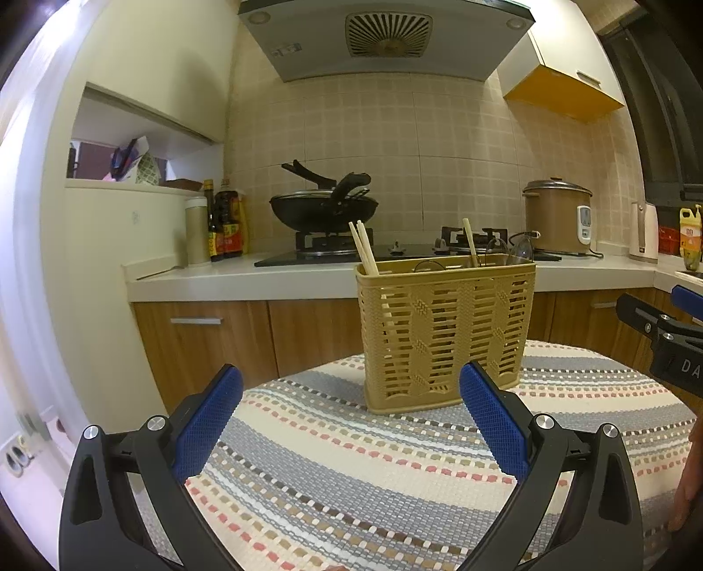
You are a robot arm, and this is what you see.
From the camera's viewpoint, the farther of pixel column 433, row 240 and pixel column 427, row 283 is pixel column 433, row 240.
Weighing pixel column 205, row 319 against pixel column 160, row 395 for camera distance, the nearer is pixel column 205, row 319.
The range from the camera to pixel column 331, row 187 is 75 cm.
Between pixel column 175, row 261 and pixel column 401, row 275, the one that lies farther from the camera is pixel column 175, row 261.
